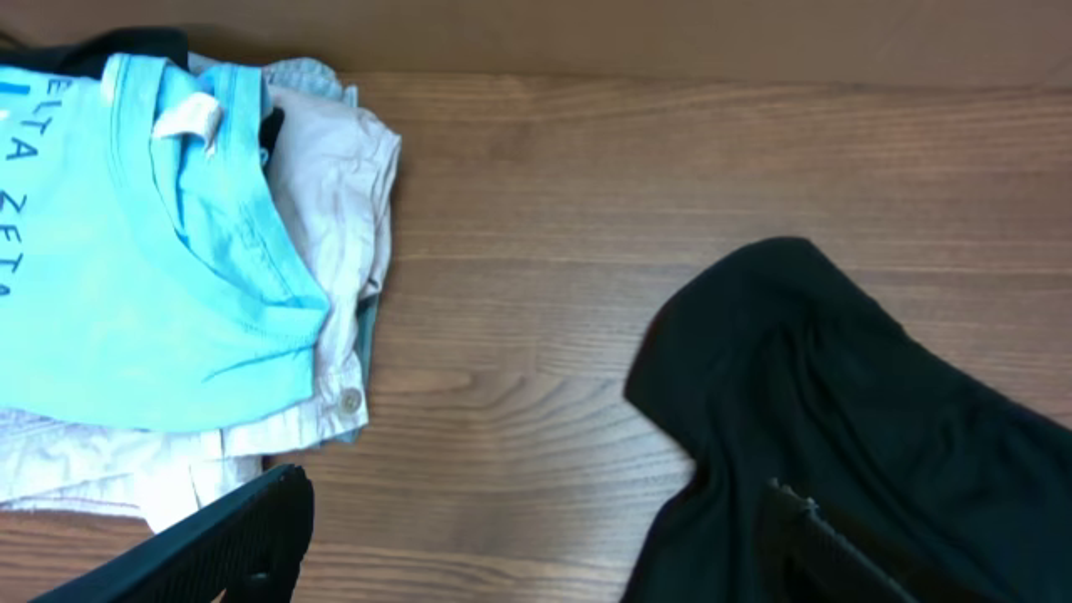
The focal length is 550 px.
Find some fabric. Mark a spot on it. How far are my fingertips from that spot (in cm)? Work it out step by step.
Where the fingertips would meet: at (532, 495), depth ~ 9.5 cm
Fabric: at (188, 329), depth ~ 28.0 cm
Ahead = object depth - fingertip depth = 28.0 - 9.5 = 18.5 cm
Right of the fingertips ~ -18.1 cm
Down from the fingertips ~ -2.0 cm
Straight-line distance = sqrt(ahead**2 + right**2 + down**2) = sqrt(18.5**2 + (-18.1)**2 + (-2.0)**2) = 26.0 cm
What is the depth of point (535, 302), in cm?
41.1
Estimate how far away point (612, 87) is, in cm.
45.5
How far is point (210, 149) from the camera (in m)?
0.277
